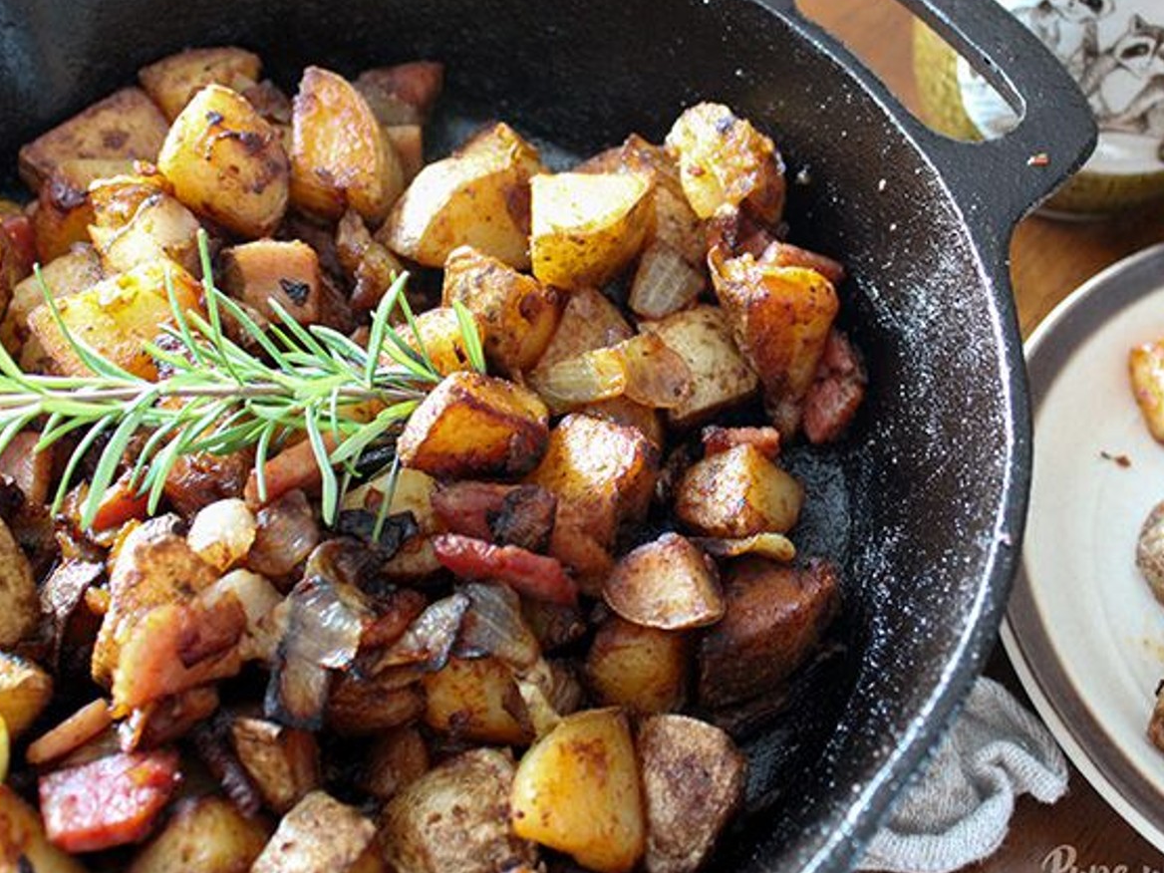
For this image, determine the depth of the sliced onion at [495, 627]. [inches] Answer: approximately 20.4 inches
At what distance from the camera does the crispy potato piece at [686, 794] appear (inches)? Answer: approximately 20.2 inches
Depth of the spot at [169, 218] from the viewer (inches)? Answer: approximately 22.9 inches
Tell me the distance from the camera to the spot at [671, 296]. [inches] Answer: approximately 23.5 inches
Estimate the distance between the camera and the spot at [731, 379]. [inches] Answer: approximately 23.0 inches
